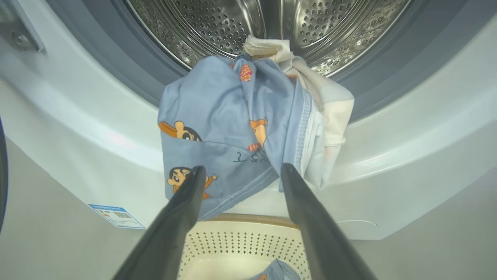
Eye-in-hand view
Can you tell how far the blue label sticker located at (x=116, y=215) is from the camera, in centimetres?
Around 35.1 cm.
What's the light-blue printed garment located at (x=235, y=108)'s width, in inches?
Around 6.0 in.
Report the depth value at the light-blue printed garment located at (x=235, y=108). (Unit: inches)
Around 6.4 in.
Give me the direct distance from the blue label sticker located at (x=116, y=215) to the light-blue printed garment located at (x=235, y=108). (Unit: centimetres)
Around 34.9 cm.
